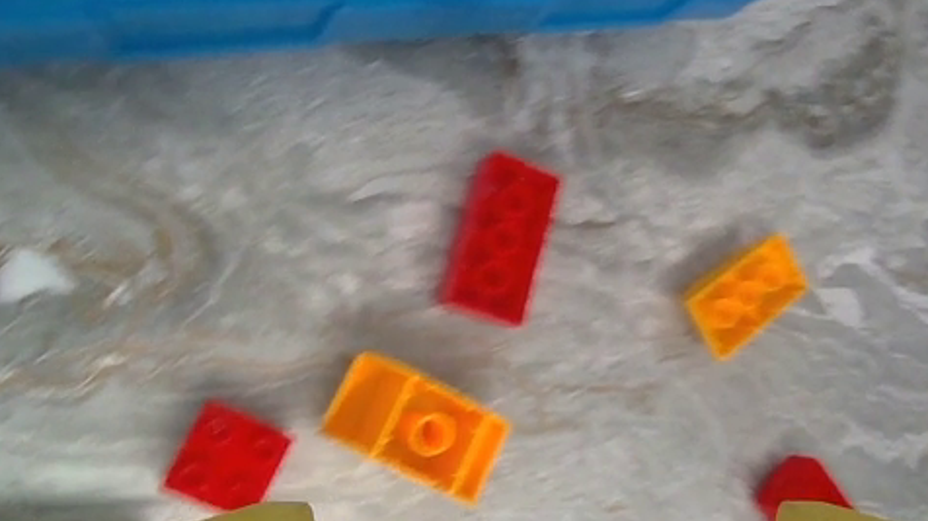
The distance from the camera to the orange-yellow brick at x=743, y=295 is 35 cm.
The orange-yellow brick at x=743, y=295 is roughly 3 cm across.
